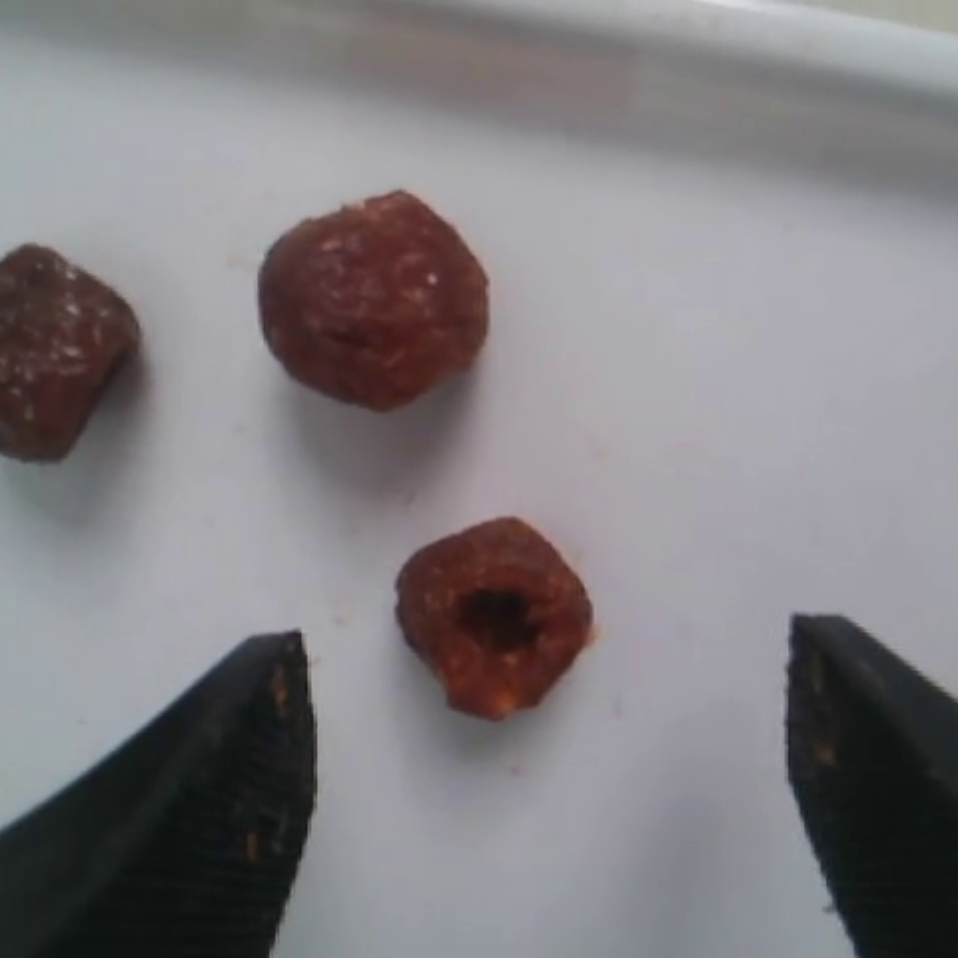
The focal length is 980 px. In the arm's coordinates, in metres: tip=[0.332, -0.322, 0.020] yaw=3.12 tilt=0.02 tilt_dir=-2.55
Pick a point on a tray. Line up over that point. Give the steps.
Tray: pixel (829, 354)
Where the gripper would land: (541, 631)
Error right in the picture ≈ 0.040 m
Error up in the picture ≈ 0.034 m
Picture right, in the arm's axes = (cos(yaw), sin(yaw)) = (cos(3.12), sin(3.12)) = (-1.000, 0.022)
Picture up, in the arm's axes = (-sin(yaw), cos(yaw)) = (-0.022, -1.000)
Move = error right × picture right + error up × picture up = 0.040 × (-1.000, 0.022) + 0.034 × (-0.022, -1.000) = (-0.041, -0.033) m
New position = tip + move = (0.332, -0.322) + (-0.041, -0.033) = (0.291, -0.355) m
Length of the move = √((-0.041)² + (-0.033)²) = 0.053 m
Lined up already (within 0.02 m)? 0.053 ≥ 0.02, so no
